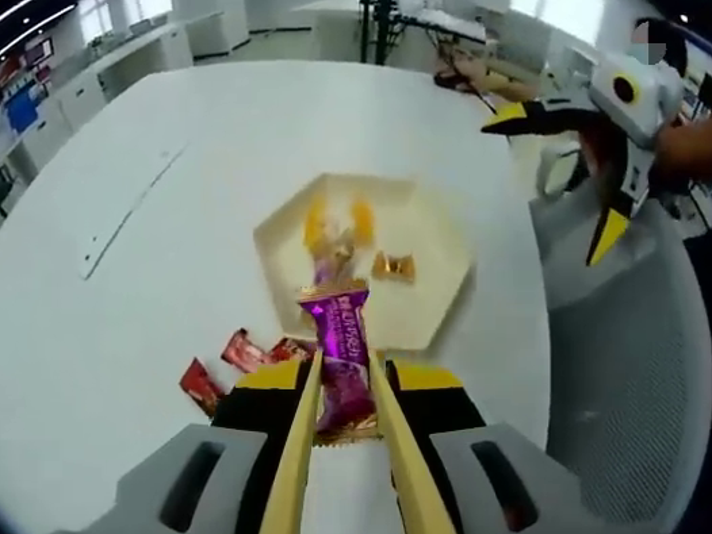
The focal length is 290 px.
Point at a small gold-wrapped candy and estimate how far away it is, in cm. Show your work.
Position in the image: (386, 267)
Opposite edges: (372, 265), (414, 269)
Apparent span = √((414 − 372)² + (269 − 265)²) = 42 px
Real span ≈ 4.2 cm
Distance from the camera = focal length × real span ÷ apparent span = 290 × 4.2 ÷ 42 = 29.0 cm
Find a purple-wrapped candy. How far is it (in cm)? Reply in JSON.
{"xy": [336, 304], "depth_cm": 14.7}
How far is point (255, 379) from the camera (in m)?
0.09
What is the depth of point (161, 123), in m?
0.51
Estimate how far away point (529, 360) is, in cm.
22.6
